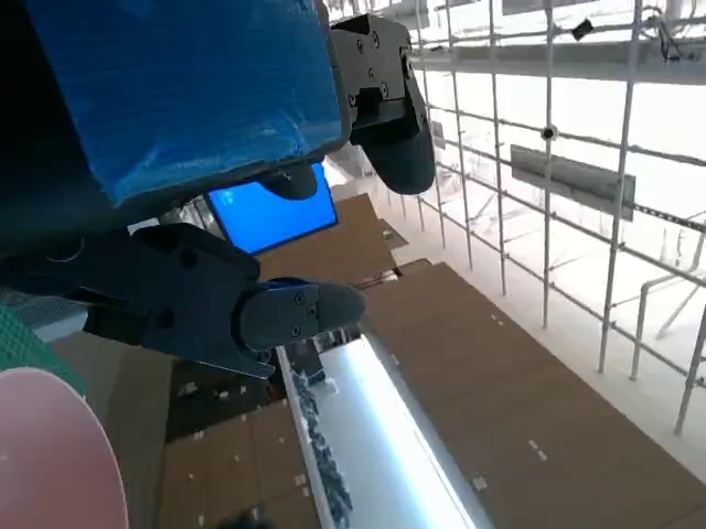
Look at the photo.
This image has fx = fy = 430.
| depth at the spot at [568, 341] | 3.03 metres |
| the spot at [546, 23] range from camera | 2.66 metres |
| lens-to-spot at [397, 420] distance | 2.75 metres |
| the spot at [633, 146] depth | 2.43 metres |
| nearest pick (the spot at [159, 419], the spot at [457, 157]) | the spot at [159, 419] |
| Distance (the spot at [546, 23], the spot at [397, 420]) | 2.65 metres |
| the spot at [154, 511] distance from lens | 2.29 metres |
